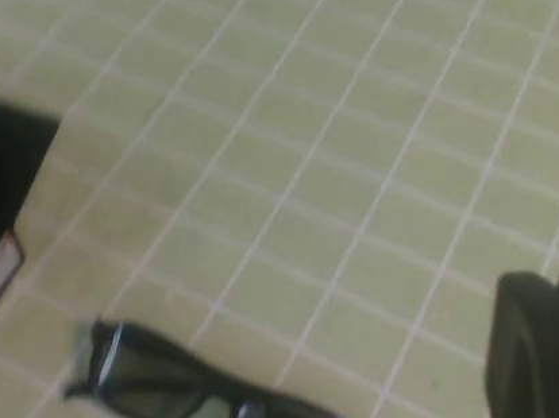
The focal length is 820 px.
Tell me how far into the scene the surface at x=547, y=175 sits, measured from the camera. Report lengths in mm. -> Roughly 509 millimeters
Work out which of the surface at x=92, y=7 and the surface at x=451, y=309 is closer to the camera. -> The surface at x=451, y=309
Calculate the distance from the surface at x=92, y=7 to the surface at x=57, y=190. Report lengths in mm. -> Roughly 181 millimeters
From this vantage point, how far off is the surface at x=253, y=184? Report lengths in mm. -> Roughly 501 millimeters
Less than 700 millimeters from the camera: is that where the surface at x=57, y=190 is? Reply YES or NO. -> YES
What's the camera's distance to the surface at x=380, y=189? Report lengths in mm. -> Roughly 501 millimeters
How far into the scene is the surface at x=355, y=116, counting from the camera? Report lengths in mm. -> Roughly 534 millimeters
